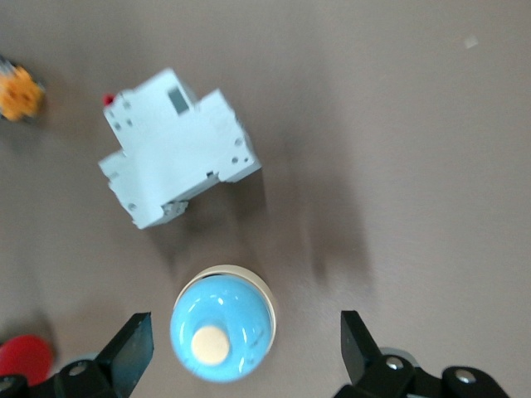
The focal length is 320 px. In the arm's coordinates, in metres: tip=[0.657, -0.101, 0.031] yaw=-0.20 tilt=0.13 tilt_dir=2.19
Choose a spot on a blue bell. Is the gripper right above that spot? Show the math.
Blue bell: pixel (221, 333)
Spot straight below the gripper: (248, 311)
Offset right in the picture ≈ -0.014 m
Offset up in the picture ≈ -0.009 m
Picture right, in the arm's axes = (cos(yaw), sin(yaw)) = (cos(-0.20), sin(-0.20)) = (0.980, -0.199)
Picture up, in the arm's axes = (-sin(yaw), cos(yaw)) = (0.199, 0.980)
Move = offset right · picture right + offset up · picture up = -0.014 · (0.980, -0.199) + (-0.009) · (0.199, 0.980) = (-0.016, -0.006) m
New position = tip + move = (0.657, -0.101) + (-0.016, -0.006) = (0.641, -0.107) m
Length of the move = √((-0.016)² + (-0.006)²) = 0.017 m
Lined up (within 0.02 m)? 0.017 < 0.02, so yes
